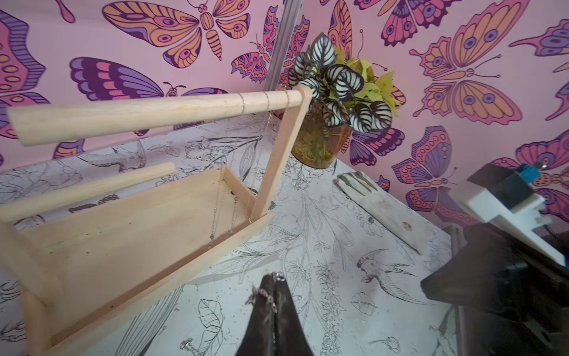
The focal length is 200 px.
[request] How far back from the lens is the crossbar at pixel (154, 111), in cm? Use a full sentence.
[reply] The crossbar at pixel (154, 111) sits 12.7 centimetres from the camera.
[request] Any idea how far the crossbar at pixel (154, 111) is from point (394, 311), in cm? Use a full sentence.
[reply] Measured in 3D, the distance from the crossbar at pixel (154, 111) to point (394, 311) is 44.5 centimetres.
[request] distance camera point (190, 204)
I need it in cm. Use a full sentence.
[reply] Point (190, 204) sits 37.4 centimetres from the camera.
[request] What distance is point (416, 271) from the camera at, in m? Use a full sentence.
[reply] From the viewpoint of this photo, point (416, 271) is 0.427 metres away.
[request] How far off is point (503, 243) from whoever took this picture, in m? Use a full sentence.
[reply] The range from the camera to point (503, 243) is 0.216 metres.
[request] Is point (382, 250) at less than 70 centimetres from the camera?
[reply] yep
